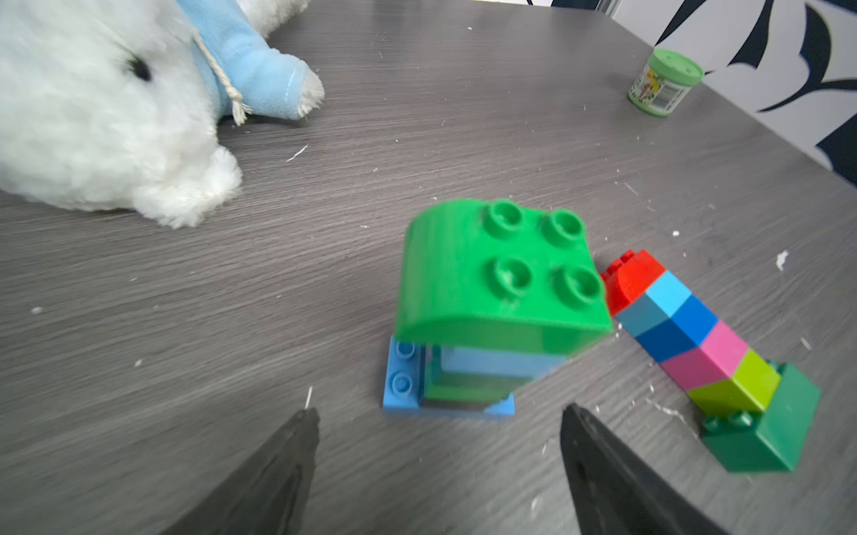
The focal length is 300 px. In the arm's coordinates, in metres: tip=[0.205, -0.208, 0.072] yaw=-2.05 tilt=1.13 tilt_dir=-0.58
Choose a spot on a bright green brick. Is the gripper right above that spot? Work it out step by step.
Bright green brick: pixel (501, 281)
Where the gripper would land: (410, 451)
Offset right in the image ≈ 0.002 m
Offset up in the image ≈ 0.016 m
Image right, in the arm's axes = (cos(yaw), sin(yaw)) = (cos(-2.05), sin(-2.05)) = (-0.461, -0.887)
Image up, in the arm's axes = (-sin(yaw), cos(yaw)) = (0.887, -0.461)
Move = offset right × image right + offset up × image up = 0.002 × (-0.461, -0.887) + 0.016 × (0.887, -0.461) = (0.013, -0.009) m
New position = tip + move = (0.205, -0.208) + (0.013, -0.009) = (0.218, -0.217) m
Length of the move = √(0.013² + (-0.009)²) = 0.016 m
Lined up (within 0.02 m)? 0.016 < 0.02, so yes
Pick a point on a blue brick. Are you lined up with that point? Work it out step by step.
Blue brick: pixel (680, 335)
Where the gripper would land: (410, 451)
Offset right in the image ≈ 0.153 m
Offset up in the image ≈ 0.054 m
Image right, in the arm's axes = (cos(yaw), sin(yaw)) = (cos(-2.05), sin(-2.05)) = (-0.461, -0.887)
Image up, in the arm's axes = (-sin(yaw), cos(yaw)) = (0.887, -0.461)
Move = offset right × image right + offset up × image up = 0.153 × (-0.461, -0.887) + 0.054 × (0.887, -0.461) = (-0.023, -0.161) m
New position = tip + move = (0.205, -0.208) + (-0.023, -0.161) = (0.182, -0.369) m
Length of the move = √((-0.023)² + (-0.161)²) = 0.163 m
Lined up (within 0.02 m)? 0.163 ≥ 0.02, so no
